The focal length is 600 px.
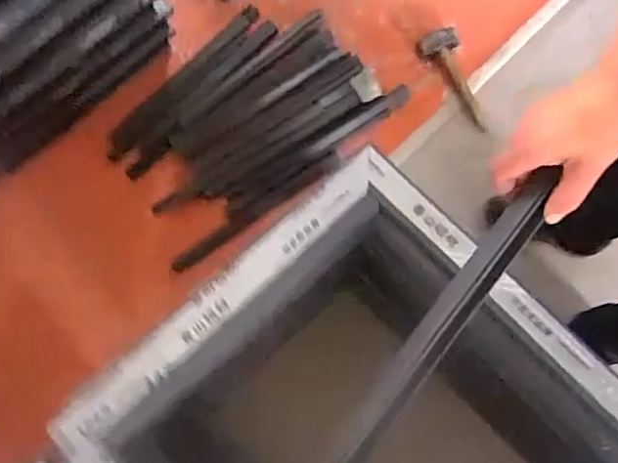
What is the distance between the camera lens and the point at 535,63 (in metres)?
1.413

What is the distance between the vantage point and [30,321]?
1.307m

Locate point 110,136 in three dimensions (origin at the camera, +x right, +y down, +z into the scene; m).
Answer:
(-0.449, -0.217, 1.394)

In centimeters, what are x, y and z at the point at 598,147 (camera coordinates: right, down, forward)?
(22.9, -6.7, 46.7)

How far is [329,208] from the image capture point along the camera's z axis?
79.0 cm

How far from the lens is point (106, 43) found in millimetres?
1327

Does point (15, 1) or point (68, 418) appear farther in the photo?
point (15, 1)

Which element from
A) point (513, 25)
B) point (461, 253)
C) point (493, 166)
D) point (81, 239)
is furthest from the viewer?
point (513, 25)

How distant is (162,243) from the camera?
1390mm

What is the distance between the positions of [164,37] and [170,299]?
0.618m

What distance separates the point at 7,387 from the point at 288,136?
0.800 m

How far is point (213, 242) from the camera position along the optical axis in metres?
1.366

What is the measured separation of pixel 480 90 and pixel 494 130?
10.2 centimetres

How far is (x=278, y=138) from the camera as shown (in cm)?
139.1

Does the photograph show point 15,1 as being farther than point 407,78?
No

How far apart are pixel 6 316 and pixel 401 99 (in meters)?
0.986

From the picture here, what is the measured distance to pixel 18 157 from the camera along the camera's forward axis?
1.355m

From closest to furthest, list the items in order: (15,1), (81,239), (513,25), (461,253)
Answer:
(461,253) < (15,1) < (81,239) < (513,25)

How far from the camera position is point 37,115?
1328 mm

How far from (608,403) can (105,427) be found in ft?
1.947

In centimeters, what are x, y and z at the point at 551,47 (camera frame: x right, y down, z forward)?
(57.7, -43.9, 141.2)

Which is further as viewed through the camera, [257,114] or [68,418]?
[257,114]

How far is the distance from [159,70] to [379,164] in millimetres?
871
